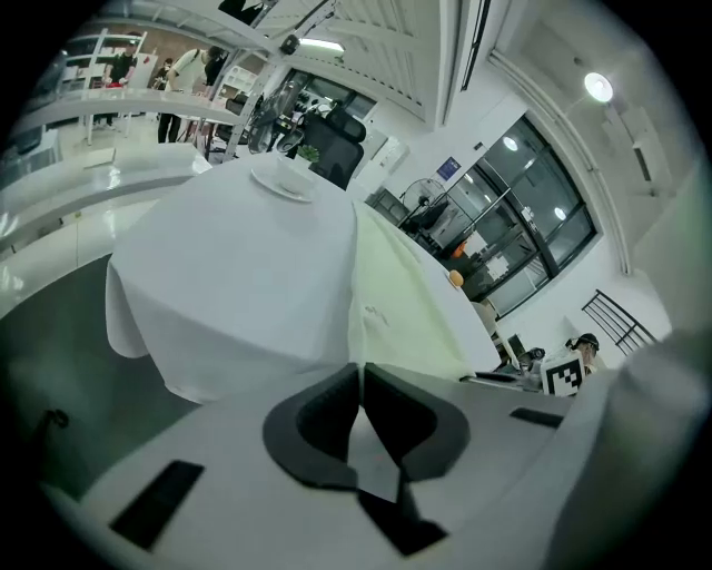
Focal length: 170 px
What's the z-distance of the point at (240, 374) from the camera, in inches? Approximately 4.1 inches.
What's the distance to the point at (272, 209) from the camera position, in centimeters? Approximately 23.9 centimeters.
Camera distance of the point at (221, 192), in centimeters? Approximately 18.7 centimeters.
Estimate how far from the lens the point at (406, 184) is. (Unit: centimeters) Approximately 306.5 centimeters.
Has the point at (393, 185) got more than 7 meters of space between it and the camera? No.
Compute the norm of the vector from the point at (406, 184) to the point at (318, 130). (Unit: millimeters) Approximately 2777 millimeters.
